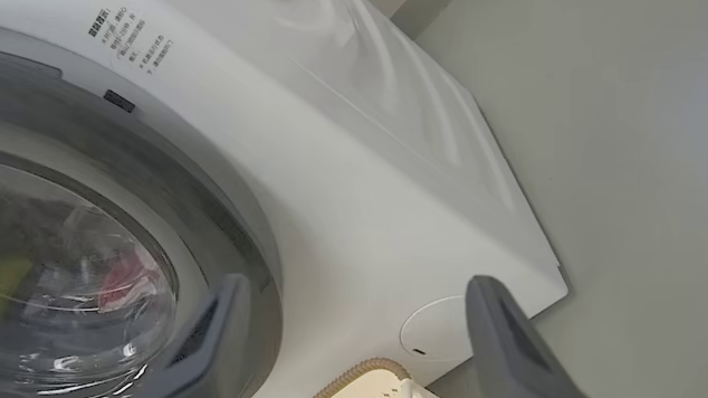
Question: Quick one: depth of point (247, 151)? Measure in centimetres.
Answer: 38.9 centimetres.

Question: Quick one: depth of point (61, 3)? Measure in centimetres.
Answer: 31.4 centimetres.

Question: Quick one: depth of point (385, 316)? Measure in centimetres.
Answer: 52.2 centimetres.

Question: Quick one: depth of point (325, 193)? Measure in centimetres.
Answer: 41.9 centimetres.

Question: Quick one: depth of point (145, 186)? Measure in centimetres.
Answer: 34.8 centimetres.

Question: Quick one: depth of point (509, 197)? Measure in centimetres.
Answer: 58.3 centimetres.

